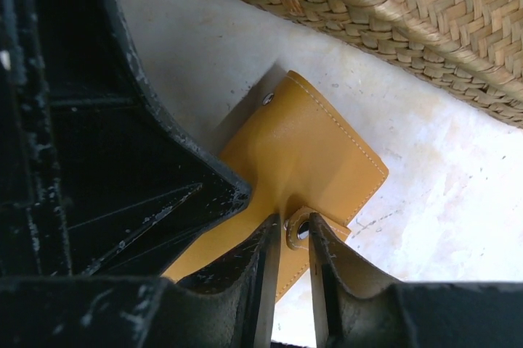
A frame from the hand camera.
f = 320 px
How much approach distance remains between the fingertips and the tan-orange card holder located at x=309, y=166 in millimetres?

14

Relative to the gripper, how far over to the left or right is the tan-orange card holder in millimetres? Use signs: + is left.

-8

